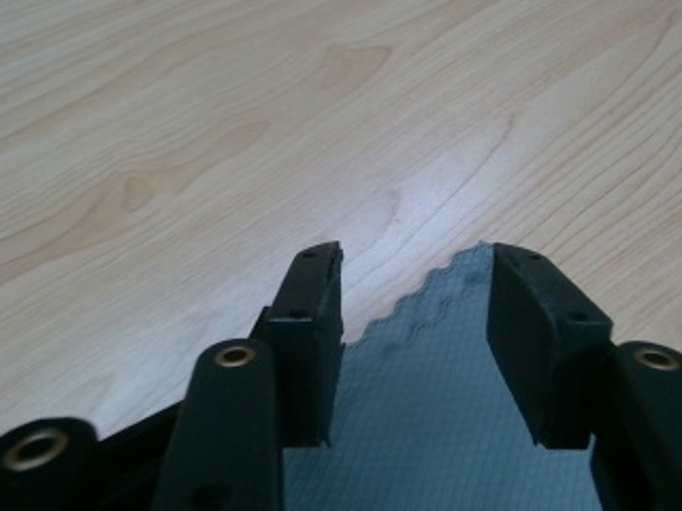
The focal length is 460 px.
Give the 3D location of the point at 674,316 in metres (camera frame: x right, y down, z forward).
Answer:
(0.117, 0.021, 0.154)

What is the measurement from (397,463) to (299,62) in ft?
0.549

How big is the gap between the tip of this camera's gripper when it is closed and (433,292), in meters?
0.050

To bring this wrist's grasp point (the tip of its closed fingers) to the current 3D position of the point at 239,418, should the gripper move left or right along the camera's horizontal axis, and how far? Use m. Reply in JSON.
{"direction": "left", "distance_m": 0.030}

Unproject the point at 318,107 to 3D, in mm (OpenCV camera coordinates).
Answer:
(-9, -62, 196)

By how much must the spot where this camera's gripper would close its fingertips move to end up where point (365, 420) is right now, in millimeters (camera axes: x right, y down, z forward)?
(-9, 44, 31)

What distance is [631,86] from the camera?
0.650ft

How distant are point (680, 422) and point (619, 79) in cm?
19.6

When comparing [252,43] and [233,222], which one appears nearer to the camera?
[233,222]

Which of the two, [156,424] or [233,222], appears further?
[233,222]

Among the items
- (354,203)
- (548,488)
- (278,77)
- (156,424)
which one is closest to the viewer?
(156,424)

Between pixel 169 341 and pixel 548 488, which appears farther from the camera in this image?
pixel 169 341

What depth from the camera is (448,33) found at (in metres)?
0.214

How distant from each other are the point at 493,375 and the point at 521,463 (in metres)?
0.027

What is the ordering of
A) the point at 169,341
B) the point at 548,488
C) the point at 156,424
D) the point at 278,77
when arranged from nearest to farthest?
the point at 156,424 → the point at 548,488 → the point at 169,341 → the point at 278,77

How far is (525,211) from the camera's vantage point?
0.567ft

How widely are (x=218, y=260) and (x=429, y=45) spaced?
0.448 ft

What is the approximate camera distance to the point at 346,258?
0.548ft

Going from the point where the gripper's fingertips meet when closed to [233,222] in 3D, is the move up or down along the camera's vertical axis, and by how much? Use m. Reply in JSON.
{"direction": "up", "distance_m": 0.020}

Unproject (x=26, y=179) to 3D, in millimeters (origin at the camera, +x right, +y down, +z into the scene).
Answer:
(-120, -29, 184)

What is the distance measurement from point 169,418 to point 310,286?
32 millimetres

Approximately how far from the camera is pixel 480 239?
0.168 m

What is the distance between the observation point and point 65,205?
0.586ft

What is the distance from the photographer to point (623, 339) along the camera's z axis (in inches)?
5.96

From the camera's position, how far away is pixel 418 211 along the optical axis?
0.572ft

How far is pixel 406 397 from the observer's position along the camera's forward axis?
0.146m

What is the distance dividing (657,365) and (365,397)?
95mm
